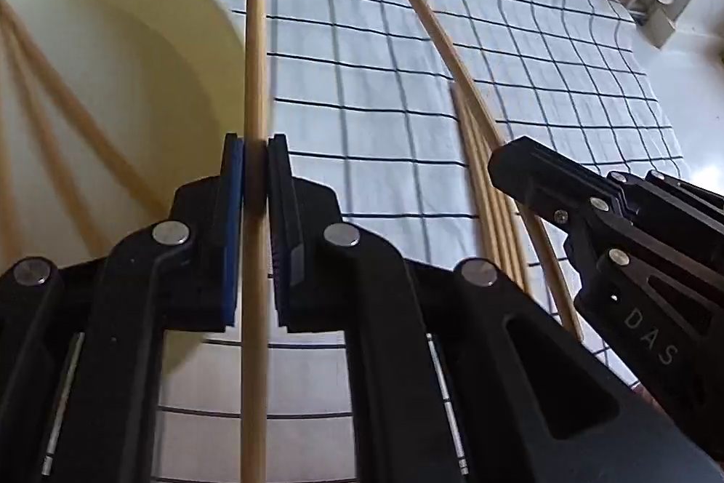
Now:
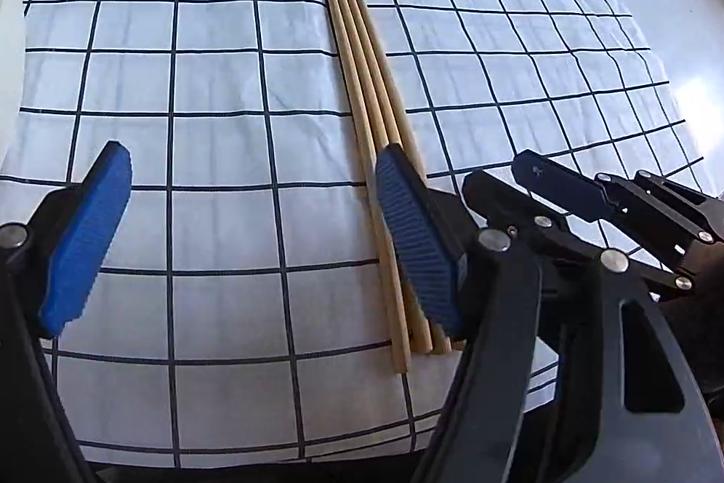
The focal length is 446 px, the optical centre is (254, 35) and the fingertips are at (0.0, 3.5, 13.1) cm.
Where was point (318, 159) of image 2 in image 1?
[458, 254]
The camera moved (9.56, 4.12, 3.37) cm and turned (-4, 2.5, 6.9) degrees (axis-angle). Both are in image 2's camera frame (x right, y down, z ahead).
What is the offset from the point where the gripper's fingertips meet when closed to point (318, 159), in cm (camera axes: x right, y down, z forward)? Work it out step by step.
Same point in image 1: (458, 254)
Lens distortion: too large to triangulate
Estimated depth: about 20.3 cm
Right of the camera: about 3.0 cm
Down from the camera: about 5.8 cm
From the fingertips = (right, down, depth) - fingertips = (3.0, 5.8, 20.3) - (0.0, 3.5, 13.1) = (3.0, 2.3, 7.2) cm
Would closing now pinch that exact spot? no
